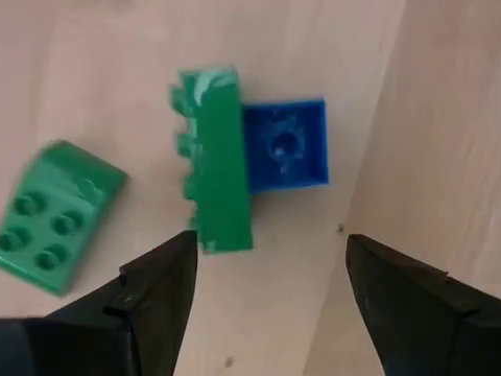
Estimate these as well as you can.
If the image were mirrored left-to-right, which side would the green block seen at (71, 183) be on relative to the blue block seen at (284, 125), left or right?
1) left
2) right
2) right
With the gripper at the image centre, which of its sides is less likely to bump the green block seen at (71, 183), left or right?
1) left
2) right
2) right
